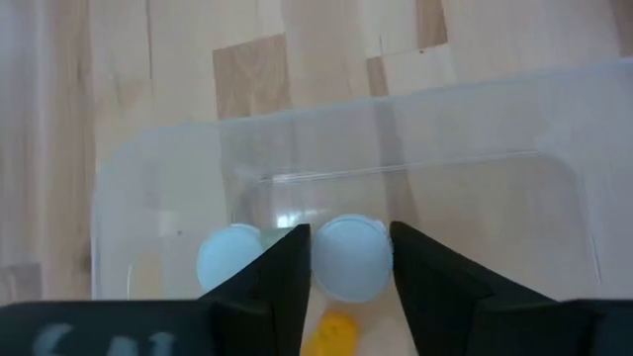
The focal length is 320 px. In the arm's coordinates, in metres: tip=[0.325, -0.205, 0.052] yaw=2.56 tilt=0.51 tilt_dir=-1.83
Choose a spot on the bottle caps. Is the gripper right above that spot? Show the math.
Bottle caps: pixel (352, 258)
Going straight down, the gripper lands at: (348, 237)
Offset right in the picture ~ 0.002 m
Offset up in the picture ~ -0.006 m
Picture right, in the arm's axes = (cos(yaw), sin(yaw)) = (cos(2.56), sin(2.56)) = (-0.836, 0.549)
Picture up, in the arm's axes = (-sin(yaw), cos(yaw)) = (-0.549, -0.836)
Move = offset right * picture right + offset up * picture up = 0.002 * (-0.836, 0.549) + (-0.006) * (-0.549, -0.836) = (0.002, 0.006) m
Target = tip + move = (0.325, -0.205) + (0.002, 0.006) = (0.327, -0.199) m
Length of the move = sqrt(0.002**2 + 0.006**2) = 0.006 m
Lined up (within 0.02 m)? 0.006 < 0.02, so yes
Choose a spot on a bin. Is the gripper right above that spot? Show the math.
Bin: pixel (475, 129)
Going straight down, the gripper lands at: (348, 237)
Offset right in the picture ~ 0.059 m
Offset up in the picture ~ 0.052 m
Picture right, in the arm's axes = (cos(yaw), sin(yaw)) = (cos(2.56), sin(2.56)) = (-0.836, 0.549)
Picture up, in the arm's axes = (-sin(yaw), cos(yaw)) = (-0.549, -0.836)
Move = offset right * picture right + offset up * picture up = 0.059 * (-0.836, 0.549) + 0.052 * (-0.549, -0.836) = (-0.078, -0.011) m
Target = tip + move = (0.325, -0.205) + (-0.078, -0.011) = (0.247, -0.216) m
Length of the move = sqrt((-0.078)**2 + (-0.011)**2) = 0.079 m
Lined up (within 0.02 m)? 0.079 >= 0.02, so no
